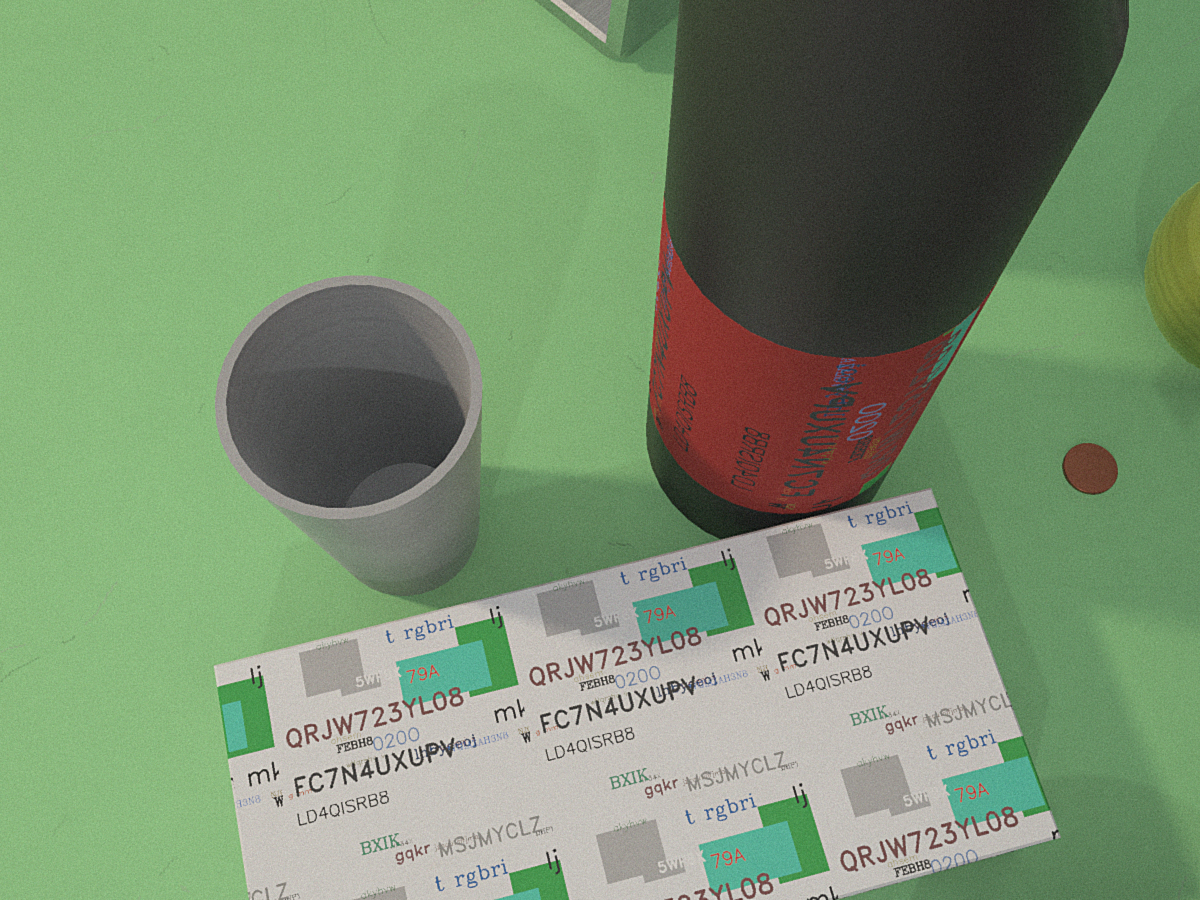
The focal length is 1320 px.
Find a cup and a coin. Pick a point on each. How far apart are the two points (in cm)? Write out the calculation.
Cup: at (361, 426), depth ≈ 43.8 cm
Coin: at (1090, 468), depth ≈ 46.9 cm
Difference across the image ≈ 25.4 cm
Depth difference = 46.9 - 43.8 = 3.1 cm
Distance = √(difference across the image² + depth difference²) = √(25.4² + 3.1²) = 25.6 cm
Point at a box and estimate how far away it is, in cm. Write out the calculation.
Pixel: (646, 731)
Edge pixels: (242, 852), (996, 665)
Span in the image = √((996 - 242)² + (852 - 665)²) = 777 px
Physical span ≈ 23.0 cm
Depth = focal length × physical span / span in the image = 1320 × 23.0 / 777 = 39.1 cm
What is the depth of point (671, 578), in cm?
41.1
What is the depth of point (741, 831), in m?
0.383
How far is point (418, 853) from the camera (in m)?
0.381
